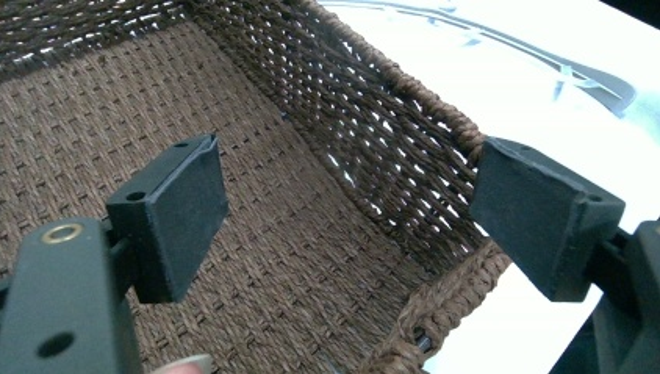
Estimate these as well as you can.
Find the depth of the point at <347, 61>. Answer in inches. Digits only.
7.8
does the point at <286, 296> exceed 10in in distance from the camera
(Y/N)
N
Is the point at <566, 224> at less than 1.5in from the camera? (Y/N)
N
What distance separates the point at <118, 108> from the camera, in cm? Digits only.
28.8
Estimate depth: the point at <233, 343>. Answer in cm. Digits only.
20.0
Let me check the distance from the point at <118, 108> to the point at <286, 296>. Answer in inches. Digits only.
8.5
